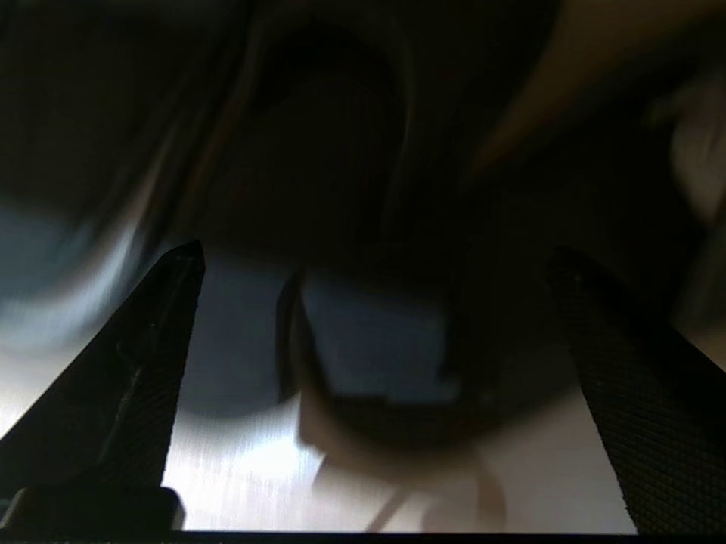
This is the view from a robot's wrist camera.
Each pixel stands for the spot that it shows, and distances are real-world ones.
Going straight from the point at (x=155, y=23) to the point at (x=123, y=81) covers 1 inch.
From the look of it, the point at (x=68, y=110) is 8 inches from the camera.
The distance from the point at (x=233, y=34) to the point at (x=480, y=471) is 8 inches.
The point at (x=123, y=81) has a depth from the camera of 8 inches.
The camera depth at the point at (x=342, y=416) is 8 inches.
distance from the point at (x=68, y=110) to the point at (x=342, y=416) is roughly 7 inches
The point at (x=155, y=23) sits 8 inches from the camera.
